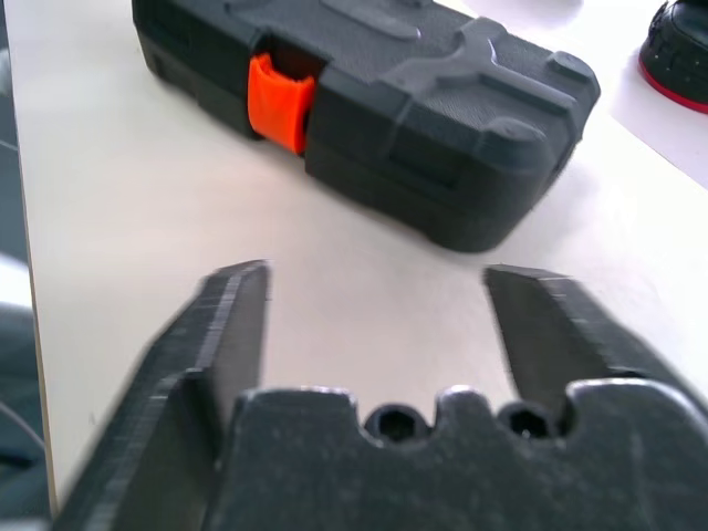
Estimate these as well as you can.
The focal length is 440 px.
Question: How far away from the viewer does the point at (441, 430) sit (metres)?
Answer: 0.056 metres.

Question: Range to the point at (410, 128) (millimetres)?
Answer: 171 millimetres.

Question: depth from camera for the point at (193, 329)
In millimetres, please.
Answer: 68 millimetres.

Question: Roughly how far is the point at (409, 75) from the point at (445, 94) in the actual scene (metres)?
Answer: 0.017 metres.

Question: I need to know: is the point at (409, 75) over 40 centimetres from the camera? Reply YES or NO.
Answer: NO.

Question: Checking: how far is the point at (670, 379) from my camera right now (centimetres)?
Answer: 6.4 centimetres.

